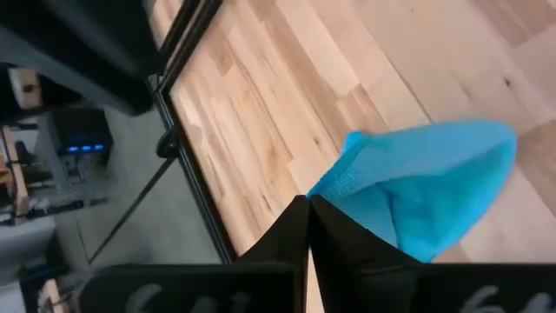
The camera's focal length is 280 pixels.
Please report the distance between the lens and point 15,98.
153 millimetres
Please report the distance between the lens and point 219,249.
602 millimetres
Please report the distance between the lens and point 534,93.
261 millimetres
